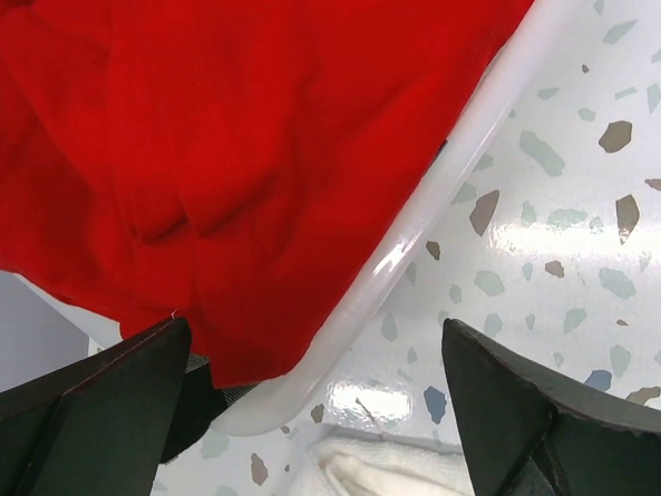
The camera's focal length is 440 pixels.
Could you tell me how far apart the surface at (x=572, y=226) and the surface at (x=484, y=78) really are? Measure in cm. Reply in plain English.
About 12.5 cm, straight-line.
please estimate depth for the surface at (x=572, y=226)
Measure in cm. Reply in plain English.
Roughly 23.9 cm from the viewpoint.
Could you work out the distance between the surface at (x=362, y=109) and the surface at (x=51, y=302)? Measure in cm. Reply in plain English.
approx 16.5 cm
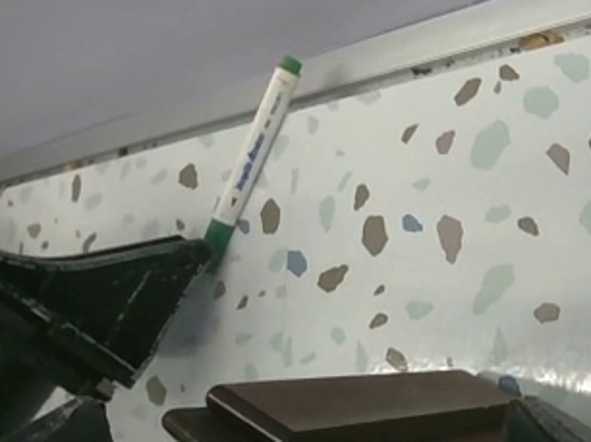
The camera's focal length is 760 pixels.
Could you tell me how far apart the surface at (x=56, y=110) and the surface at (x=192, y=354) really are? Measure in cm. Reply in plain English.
About 22.5 cm, straight-line.
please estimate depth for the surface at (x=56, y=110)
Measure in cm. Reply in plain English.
Roughly 55.2 cm from the viewpoint.
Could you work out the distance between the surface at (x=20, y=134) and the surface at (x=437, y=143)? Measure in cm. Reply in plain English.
approx 38.7 cm
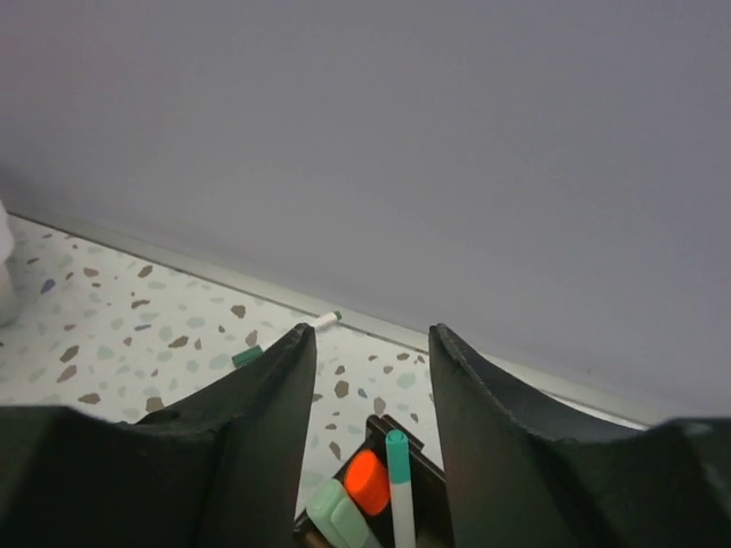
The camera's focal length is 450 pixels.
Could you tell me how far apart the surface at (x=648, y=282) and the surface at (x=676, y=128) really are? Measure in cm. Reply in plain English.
About 14.0 cm, straight-line.
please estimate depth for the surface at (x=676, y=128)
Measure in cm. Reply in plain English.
Roughly 27.3 cm from the viewpoint.
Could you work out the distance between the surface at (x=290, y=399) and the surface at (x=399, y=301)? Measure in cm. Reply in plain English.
approx 38.8 cm
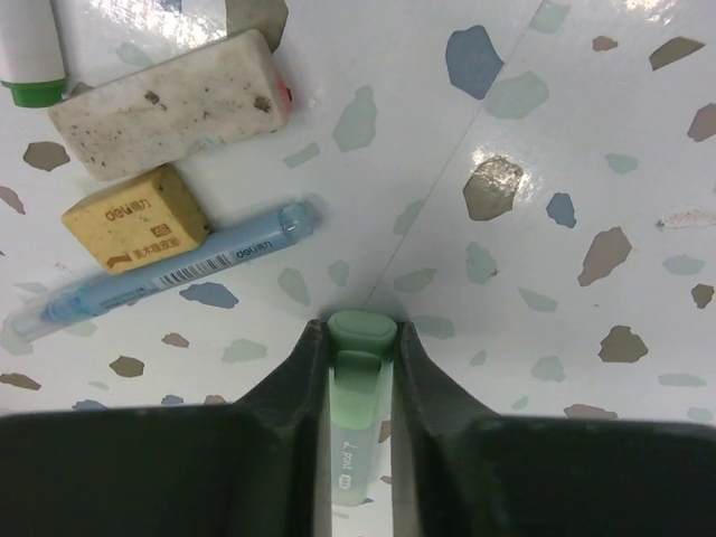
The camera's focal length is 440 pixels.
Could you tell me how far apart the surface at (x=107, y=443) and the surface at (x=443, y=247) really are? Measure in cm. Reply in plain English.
About 10.8 cm, straight-line.
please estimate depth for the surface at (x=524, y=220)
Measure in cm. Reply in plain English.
Roughly 12.2 cm from the viewpoint.
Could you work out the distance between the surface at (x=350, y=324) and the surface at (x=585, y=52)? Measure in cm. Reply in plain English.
approx 9.4 cm
